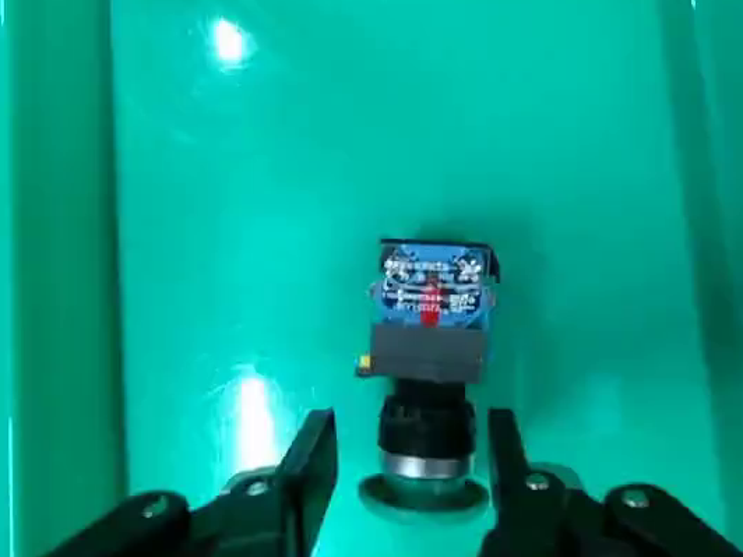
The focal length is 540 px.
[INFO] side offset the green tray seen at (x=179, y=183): Left 3.5 in.
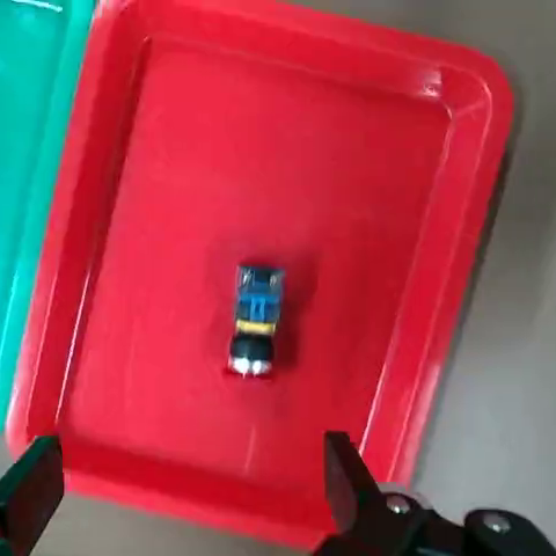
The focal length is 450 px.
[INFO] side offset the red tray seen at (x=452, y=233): Right 6.0 in.
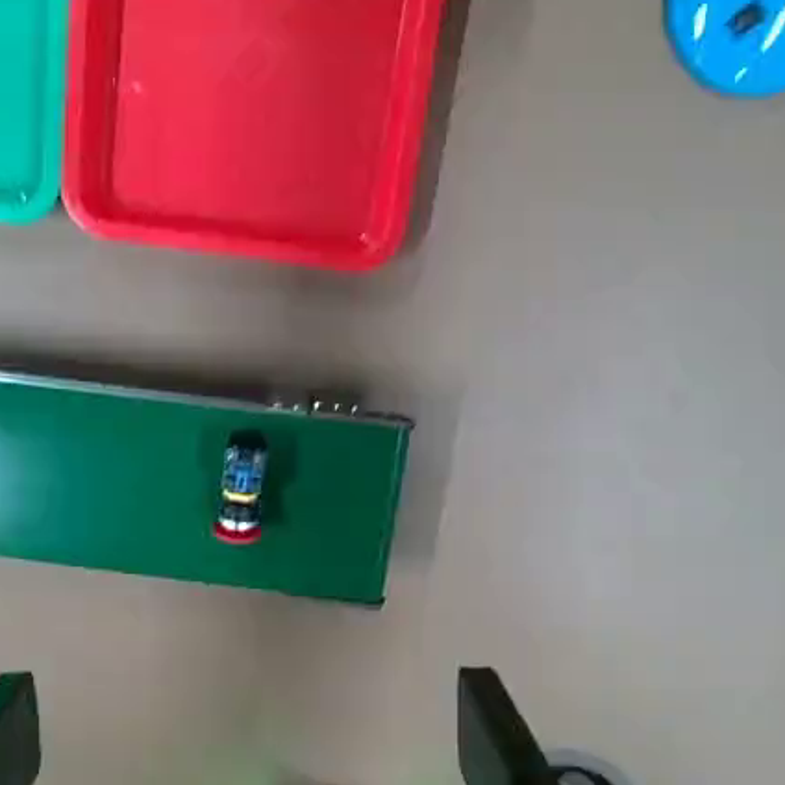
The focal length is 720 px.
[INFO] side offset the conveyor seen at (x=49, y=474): Left 7.3 in.
